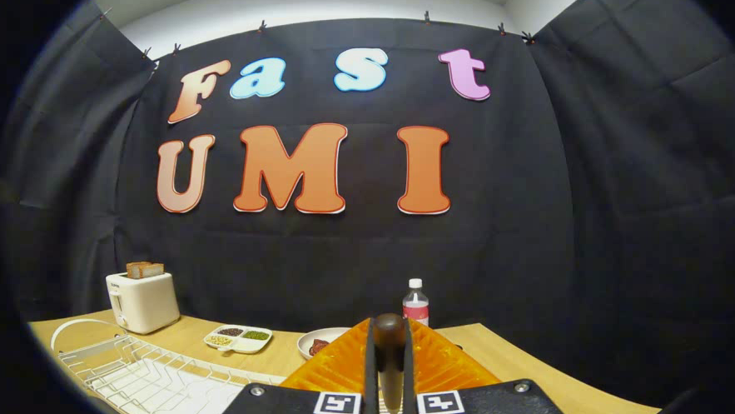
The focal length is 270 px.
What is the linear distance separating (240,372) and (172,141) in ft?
3.120

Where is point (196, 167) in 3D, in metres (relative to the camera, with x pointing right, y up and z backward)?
(-0.585, 0.155, -0.791)

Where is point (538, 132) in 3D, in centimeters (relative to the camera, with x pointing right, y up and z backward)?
(58.3, 29.6, -77.2)

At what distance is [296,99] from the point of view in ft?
2.728

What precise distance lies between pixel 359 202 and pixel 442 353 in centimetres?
67.3

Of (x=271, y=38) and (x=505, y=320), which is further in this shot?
(x=271, y=38)

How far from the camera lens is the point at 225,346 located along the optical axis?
17.68 inches

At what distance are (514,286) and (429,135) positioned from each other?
0.591m

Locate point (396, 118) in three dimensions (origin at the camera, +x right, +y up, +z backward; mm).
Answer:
(88, 317, -811)

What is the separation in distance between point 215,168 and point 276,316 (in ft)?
1.841

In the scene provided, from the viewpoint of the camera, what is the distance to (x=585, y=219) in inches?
26.15

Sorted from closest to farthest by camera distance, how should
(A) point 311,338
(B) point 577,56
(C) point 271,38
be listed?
1. (A) point 311,338
2. (B) point 577,56
3. (C) point 271,38

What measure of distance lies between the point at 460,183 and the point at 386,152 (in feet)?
0.799

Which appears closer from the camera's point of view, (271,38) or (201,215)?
(201,215)

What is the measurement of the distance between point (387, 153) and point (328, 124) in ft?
0.703

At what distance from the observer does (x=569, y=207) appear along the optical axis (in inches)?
28.15

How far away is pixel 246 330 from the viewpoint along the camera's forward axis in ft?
1.844

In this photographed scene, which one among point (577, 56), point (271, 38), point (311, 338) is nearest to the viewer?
point (311, 338)

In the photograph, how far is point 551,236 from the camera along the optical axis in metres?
0.703

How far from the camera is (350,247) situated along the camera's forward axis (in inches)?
29.23

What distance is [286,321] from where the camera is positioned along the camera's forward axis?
0.704 meters

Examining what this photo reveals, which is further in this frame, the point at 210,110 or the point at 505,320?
the point at 210,110

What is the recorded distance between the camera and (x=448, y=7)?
41.95 inches
